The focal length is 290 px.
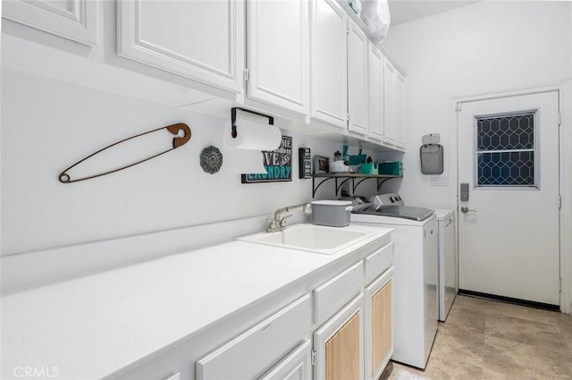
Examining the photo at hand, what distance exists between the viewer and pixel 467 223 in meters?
3.10

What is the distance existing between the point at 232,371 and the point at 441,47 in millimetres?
3726

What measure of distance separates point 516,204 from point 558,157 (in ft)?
1.77

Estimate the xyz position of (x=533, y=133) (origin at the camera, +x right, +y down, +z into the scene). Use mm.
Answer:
(2410, -549, 2807)

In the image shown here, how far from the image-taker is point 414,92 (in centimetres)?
336

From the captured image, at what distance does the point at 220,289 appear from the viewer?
2.69 ft

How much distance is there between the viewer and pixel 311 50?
156cm

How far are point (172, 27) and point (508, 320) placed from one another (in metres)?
3.28

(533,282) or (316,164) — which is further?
(533,282)

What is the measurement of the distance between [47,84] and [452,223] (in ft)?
10.8

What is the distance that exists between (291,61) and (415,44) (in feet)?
8.71

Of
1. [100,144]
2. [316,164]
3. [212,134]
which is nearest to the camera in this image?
[100,144]

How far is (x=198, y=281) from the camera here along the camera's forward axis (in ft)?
2.88

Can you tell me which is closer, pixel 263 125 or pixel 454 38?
pixel 263 125

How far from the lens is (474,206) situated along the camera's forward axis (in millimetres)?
3055

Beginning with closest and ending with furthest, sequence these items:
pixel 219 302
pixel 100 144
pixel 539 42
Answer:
pixel 219 302
pixel 100 144
pixel 539 42

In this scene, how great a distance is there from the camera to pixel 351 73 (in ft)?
6.58

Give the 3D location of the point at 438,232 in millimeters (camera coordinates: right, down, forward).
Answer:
(1286, 355, 2430)

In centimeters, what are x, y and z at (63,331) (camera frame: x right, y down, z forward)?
(-45, 29, 59)

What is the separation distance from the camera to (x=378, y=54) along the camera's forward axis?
2.46 metres

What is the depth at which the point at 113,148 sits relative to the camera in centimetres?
106

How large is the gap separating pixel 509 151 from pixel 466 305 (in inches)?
62.9

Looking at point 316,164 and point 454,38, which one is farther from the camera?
point 454,38
